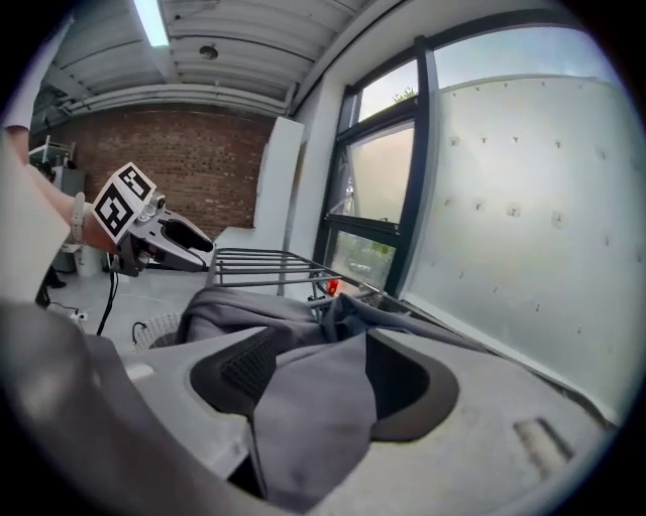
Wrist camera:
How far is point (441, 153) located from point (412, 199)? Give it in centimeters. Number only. 30.0
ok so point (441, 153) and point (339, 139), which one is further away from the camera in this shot point (339, 139)
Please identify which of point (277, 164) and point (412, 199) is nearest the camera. point (412, 199)
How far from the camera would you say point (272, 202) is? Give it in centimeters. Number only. 123.7
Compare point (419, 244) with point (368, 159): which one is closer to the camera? point (419, 244)
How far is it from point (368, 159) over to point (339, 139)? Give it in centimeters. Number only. 38.0
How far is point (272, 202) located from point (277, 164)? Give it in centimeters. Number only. 32.0
